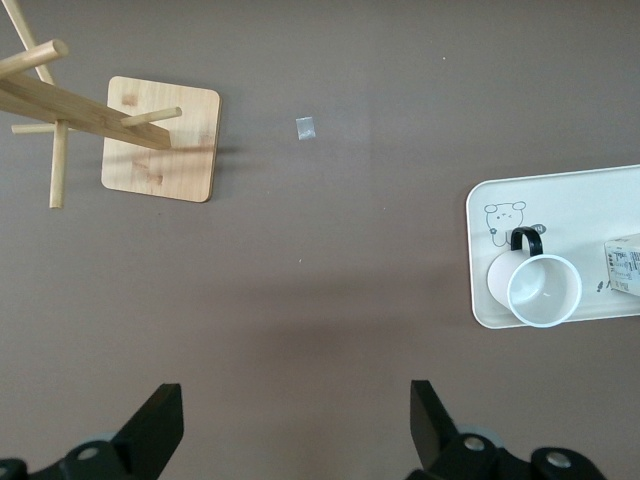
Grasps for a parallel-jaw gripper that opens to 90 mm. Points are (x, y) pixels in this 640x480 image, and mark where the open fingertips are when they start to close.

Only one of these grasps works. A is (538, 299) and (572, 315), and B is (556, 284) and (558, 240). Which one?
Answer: A

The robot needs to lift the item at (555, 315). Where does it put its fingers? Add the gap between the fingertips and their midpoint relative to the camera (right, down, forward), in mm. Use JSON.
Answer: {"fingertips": [[533, 268], [554, 242]], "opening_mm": 43, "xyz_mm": [293, 15, 510]}

